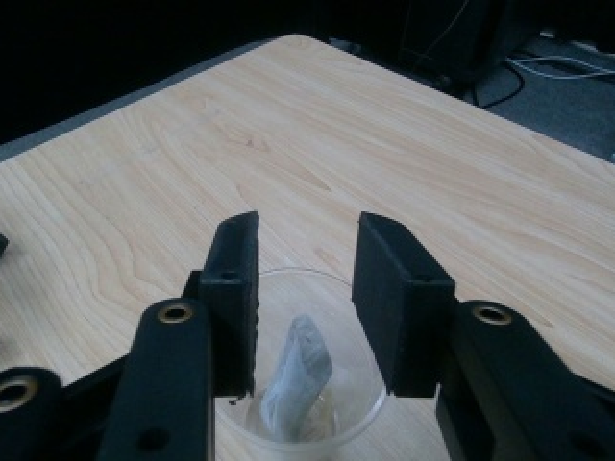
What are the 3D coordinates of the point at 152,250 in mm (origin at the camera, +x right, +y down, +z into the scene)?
(-112, 15, 294)

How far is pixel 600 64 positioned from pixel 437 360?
6.941 ft

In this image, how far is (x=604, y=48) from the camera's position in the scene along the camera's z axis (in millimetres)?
1771

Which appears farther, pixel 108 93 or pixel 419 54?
pixel 419 54

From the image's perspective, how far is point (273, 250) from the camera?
0.300 m

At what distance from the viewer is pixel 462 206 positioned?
337 mm

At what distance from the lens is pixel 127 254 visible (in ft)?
0.955

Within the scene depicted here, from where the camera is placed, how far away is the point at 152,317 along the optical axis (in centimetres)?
6.7

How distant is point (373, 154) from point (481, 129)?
11.1 centimetres

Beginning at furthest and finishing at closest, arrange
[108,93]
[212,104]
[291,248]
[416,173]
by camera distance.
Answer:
[108,93] > [212,104] > [416,173] > [291,248]

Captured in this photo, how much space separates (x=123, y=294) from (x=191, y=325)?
22.9 cm

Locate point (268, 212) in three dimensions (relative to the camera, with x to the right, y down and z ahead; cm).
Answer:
(-3.1, -1.4, 32.6)

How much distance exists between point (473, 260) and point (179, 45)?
4.894ft

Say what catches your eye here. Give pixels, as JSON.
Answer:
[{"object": "crinkled grey sachet", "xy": [296, 375]}]

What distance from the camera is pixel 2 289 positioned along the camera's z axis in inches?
10.48

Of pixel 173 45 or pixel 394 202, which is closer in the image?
pixel 394 202

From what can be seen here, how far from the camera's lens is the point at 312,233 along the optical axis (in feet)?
1.025

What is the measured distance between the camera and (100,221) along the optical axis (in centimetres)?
31.1
